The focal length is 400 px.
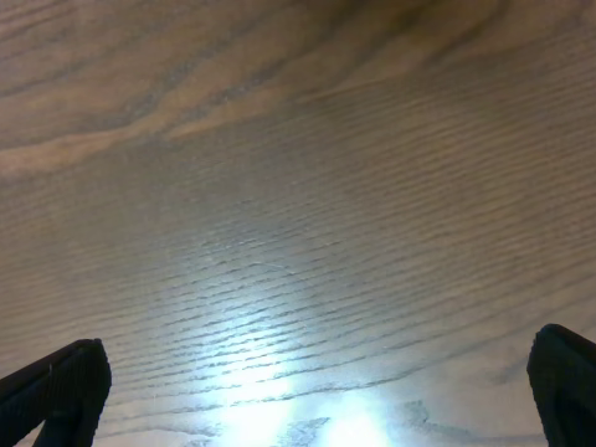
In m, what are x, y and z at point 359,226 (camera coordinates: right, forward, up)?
(0.033, 0.218, -0.002)

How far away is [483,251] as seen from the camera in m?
0.214

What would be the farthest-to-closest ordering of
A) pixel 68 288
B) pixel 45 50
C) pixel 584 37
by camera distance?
pixel 68 288 → pixel 45 50 → pixel 584 37

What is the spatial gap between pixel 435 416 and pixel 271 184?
0.164 meters

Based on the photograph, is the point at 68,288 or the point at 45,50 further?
the point at 68,288

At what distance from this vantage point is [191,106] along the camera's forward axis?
0.216m

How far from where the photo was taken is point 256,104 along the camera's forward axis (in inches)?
8.37

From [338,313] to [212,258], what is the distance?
3.04 inches

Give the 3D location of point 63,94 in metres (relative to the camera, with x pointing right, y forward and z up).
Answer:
(-0.129, 0.222, 0.071)

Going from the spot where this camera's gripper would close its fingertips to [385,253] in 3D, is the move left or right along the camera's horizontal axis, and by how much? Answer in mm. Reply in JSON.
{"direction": "right", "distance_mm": 47}

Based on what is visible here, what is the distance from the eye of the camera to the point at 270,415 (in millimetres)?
242

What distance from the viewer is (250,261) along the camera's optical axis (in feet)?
0.746

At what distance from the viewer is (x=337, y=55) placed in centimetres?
20.5

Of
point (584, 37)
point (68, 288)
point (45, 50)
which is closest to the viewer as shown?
point (584, 37)

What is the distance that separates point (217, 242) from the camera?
22.7cm

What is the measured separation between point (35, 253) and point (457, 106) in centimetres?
25.2

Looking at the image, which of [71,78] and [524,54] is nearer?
[524,54]

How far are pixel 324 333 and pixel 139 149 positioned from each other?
0.146m

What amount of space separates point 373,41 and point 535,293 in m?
0.159

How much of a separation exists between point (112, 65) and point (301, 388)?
0.688ft

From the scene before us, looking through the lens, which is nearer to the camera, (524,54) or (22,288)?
(524,54)

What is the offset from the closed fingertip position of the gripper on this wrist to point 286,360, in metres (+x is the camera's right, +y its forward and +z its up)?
(-0.008, 0.141, -0.046)

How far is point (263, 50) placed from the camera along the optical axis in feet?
0.682

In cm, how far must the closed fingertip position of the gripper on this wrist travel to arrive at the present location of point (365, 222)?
13.2

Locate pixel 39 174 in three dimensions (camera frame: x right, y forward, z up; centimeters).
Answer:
(-14.8, 23.0, 2.8)

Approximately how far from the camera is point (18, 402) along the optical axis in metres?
0.064

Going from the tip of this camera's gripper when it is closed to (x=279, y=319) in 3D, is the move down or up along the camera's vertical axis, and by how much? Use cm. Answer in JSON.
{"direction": "down", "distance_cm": 2.1}
